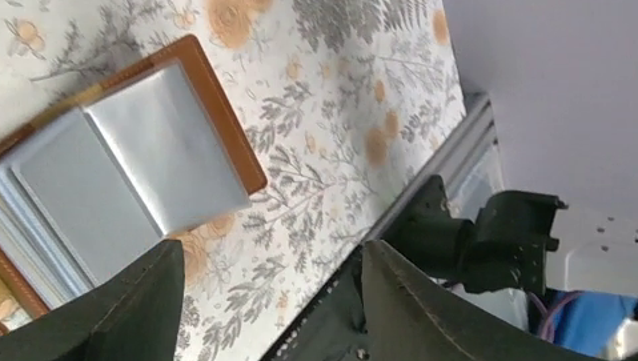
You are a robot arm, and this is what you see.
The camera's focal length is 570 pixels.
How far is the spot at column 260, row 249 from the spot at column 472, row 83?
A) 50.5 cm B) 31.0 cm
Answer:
A)
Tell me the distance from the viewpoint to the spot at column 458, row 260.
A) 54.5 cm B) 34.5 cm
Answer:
A)
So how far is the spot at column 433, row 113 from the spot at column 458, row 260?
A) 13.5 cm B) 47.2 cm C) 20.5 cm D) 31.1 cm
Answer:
C)
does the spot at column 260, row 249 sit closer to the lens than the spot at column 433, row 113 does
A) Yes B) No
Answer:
A)
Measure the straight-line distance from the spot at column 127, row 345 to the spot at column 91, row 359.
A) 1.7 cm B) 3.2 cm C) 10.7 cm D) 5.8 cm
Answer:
A)
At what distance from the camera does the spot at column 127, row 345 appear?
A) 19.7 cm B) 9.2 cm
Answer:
B)
